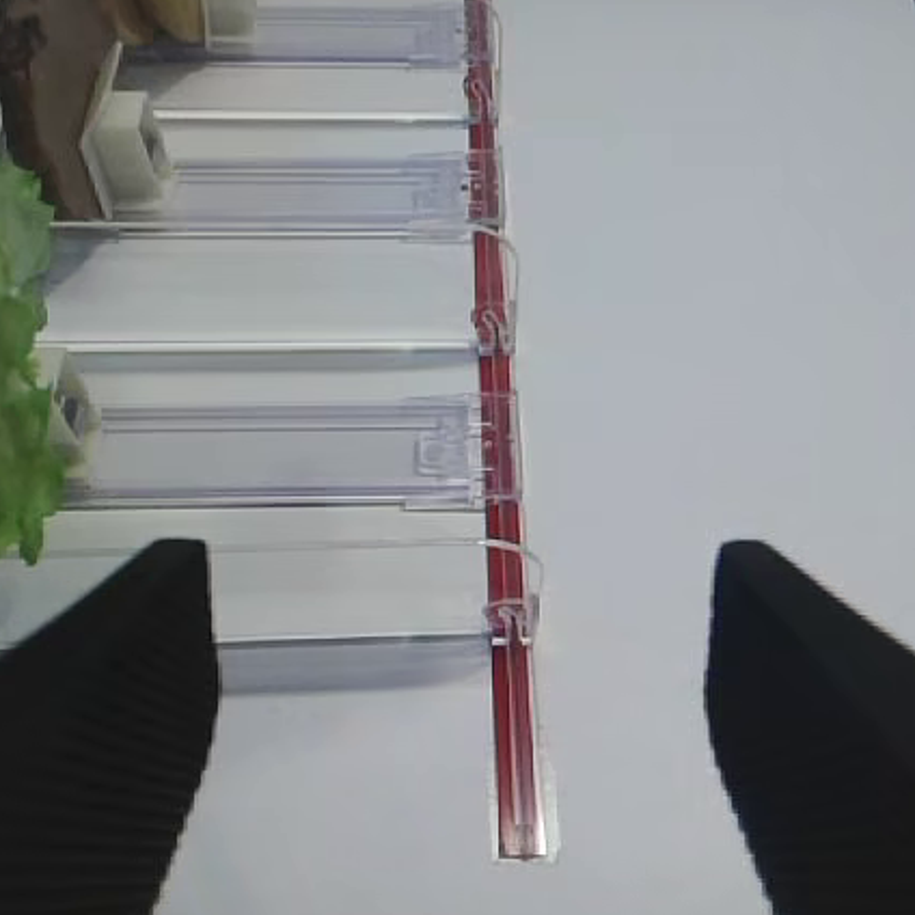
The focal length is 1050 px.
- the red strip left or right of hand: right
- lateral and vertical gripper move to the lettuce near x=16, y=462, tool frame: 4.2 in to the left and 1.7 in down
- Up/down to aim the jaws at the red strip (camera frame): down
